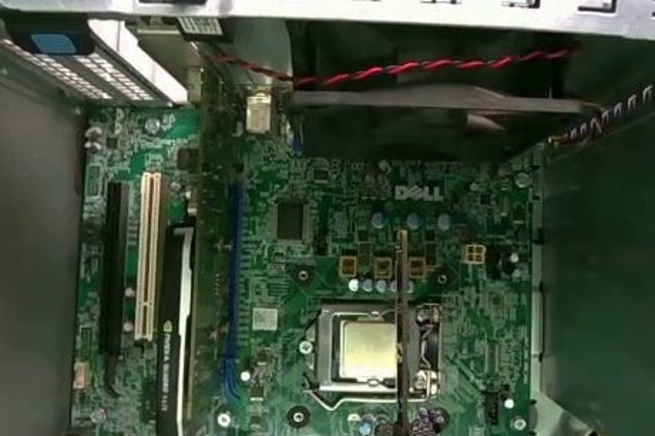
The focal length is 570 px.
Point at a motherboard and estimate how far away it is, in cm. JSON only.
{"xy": [237, 351], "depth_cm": 30.0}
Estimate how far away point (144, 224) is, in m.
0.29
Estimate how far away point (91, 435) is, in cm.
29.3
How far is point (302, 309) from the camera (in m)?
0.30
